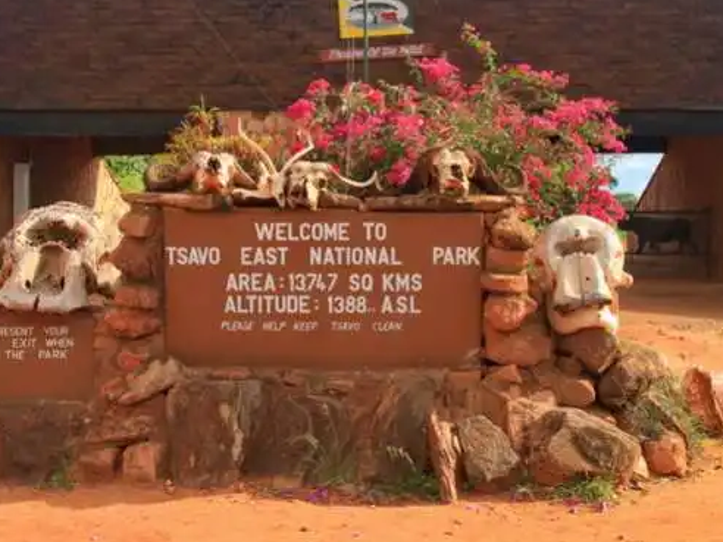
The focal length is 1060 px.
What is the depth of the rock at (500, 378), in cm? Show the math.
Opposite edges: (483, 379), (522, 378)
True size ≈ 24.9 cm
Size in pixels = √((522 − 483)² + (379 − 378)²) = 39 px
Distance = focal length × true size ÷ size in pixels = 1060 × 24.9 ÷ 39 = 676.8 cm
